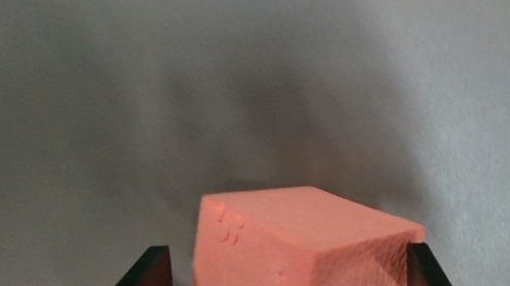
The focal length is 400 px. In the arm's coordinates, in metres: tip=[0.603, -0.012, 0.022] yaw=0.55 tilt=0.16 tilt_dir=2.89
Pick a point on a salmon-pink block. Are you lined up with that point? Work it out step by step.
Salmon-pink block: at (300, 269)
Going straight down, the gripper lands at: (289, 251)
Error right in the image ≈ 0.011 m
Error up in the image ≈ 0.012 m, after correcting for the viewing angle (in raw pixels, the point is below the landing spot)
Image right, in the arm's axes = (cos(yaw), sin(yaw)) = (cos(0.55), sin(0.55)) = (0.853, 0.523)
Image up, in the arm's axes = (-sin(yaw), cos(yaw)) = (-0.523, 0.853)
Move = error right × image right + error up × image up = 0.011 × (0.853, 0.523) + 0.012 × (-0.523, 0.853) = (0.003, 0.016) m
Target = tip + move = (0.603, -0.012) + (0.003, 0.016) = (0.606, 0.004) m
Length of the move = √(0.003² + 0.016²) = 0.016 m
Lined up (within 0.02 m)? 0.016 < 0.02, so yes
